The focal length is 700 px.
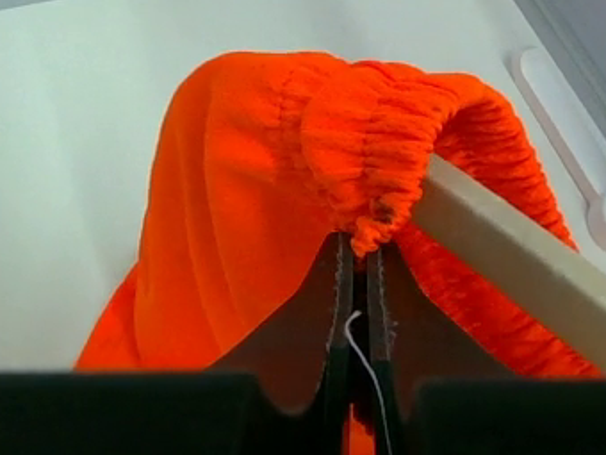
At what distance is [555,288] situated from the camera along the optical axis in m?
0.131

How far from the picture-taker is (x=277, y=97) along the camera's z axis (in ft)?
0.526

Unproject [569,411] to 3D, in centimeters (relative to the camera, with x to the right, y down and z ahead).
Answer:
(1.3, 0.9, 3.3)

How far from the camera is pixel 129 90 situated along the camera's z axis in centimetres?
57.9

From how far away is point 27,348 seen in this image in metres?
0.488

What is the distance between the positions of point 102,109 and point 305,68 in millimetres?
441

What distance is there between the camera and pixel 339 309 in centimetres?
10.3

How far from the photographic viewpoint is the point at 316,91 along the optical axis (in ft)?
0.505

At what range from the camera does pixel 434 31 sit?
653 millimetres

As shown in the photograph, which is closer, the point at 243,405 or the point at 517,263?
the point at 243,405

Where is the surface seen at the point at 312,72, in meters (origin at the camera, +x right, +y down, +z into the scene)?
(0.002, -0.036, 0.159)

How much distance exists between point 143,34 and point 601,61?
46.1 cm

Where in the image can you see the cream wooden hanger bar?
[551, 277]

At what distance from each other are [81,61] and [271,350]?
548 millimetres

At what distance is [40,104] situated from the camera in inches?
22.15

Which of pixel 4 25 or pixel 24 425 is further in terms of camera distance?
pixel 4 25

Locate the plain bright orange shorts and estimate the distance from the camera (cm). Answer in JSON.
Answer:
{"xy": [250, 181], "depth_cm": 16.5}

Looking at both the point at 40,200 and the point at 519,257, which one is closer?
the point at 519,257

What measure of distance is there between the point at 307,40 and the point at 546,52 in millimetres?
240
